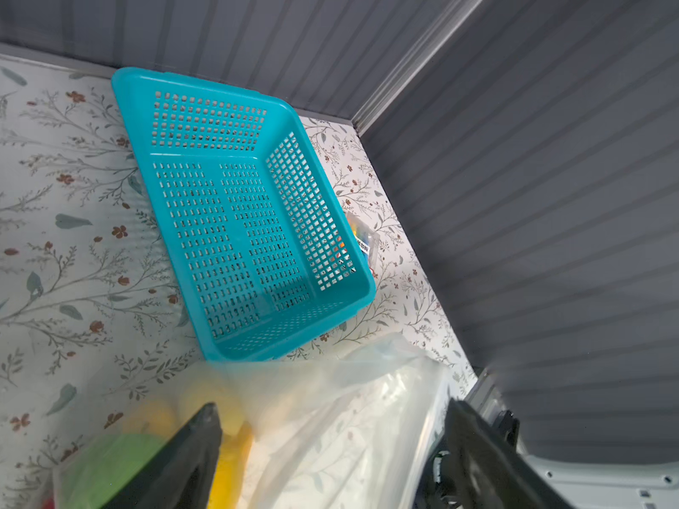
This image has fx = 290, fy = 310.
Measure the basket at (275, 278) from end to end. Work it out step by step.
Actual size ≈ 35.3 cm
Endpoints: (201, 80), (299, 346)
Apparent size = √((299 − 201)² + (346 − 80)²) = 283 px
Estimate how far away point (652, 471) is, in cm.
31.4
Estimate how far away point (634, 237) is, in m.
0.51
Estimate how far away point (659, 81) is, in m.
0.46
